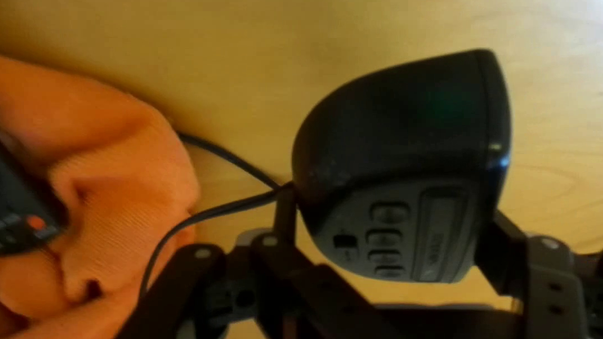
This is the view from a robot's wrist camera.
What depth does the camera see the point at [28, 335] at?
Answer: 21.0cm.
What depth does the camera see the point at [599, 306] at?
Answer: 11.3cm.
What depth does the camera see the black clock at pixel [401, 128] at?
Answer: 11.4cm.
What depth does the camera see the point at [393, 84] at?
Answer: 11.9cm.
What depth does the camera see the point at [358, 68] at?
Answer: 21.7cm.
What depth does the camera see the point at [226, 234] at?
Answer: 29.4cm.
